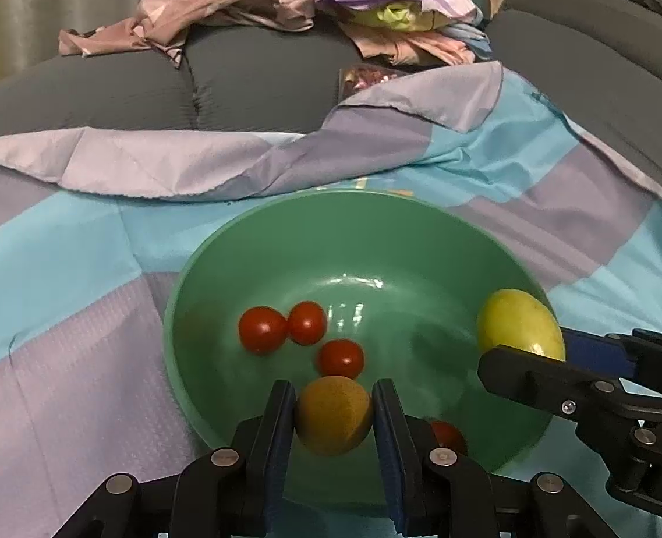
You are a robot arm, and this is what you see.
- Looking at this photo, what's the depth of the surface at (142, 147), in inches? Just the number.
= 13.8
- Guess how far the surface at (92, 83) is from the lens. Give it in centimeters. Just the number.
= 34.1
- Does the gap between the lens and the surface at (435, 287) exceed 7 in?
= yes
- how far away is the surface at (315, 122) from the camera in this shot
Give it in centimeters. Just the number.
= 50.7
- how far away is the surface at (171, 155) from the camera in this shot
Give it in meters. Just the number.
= 0.365
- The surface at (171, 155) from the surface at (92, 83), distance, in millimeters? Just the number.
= 170
